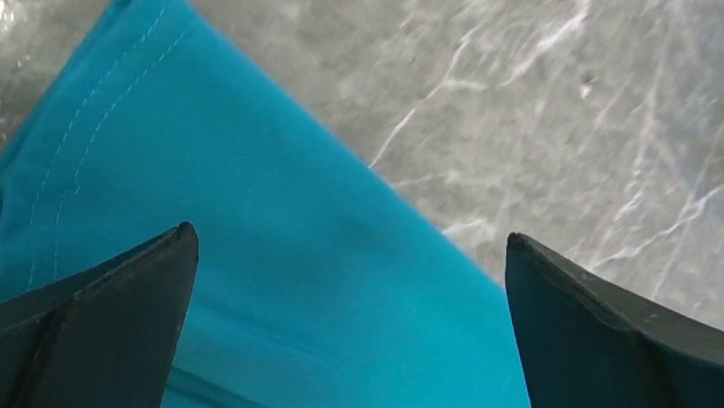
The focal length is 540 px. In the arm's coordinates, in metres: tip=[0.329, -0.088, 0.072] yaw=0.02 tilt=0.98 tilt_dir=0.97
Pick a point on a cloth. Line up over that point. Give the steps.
Cloth: at (346, 370)
Where the gripper would land: (259, 213)
Gap right in the picture ≈ 0.045 m
Gap up in the picture ≈ -0.075 m
Picture right, in the arm's axes = (cos(yaw), sin(yaw)) = (cos(0.02), sin(0.02)) = (1.000, 0.020)
Picture up, in the arm's axes = (-sin(yaw), cos(yaw)) = (-0.020, 1.000)
Move = gap right × picture right + gap up × picture up = 0.045 × (1.000, 0.020) + (-0.075) × (-0.020, 1.000) = (0.046, -0.074) m
Goal = tip + move = (0.329, -0.088) + (0.046, -0.074) = (0.375, -0.162) m
Length of the move = √(0.046² + (-0.074)²) = 0.087 m
Lined up before the move (within 0.02 m)? 0.087 ≥ 0.02, so no
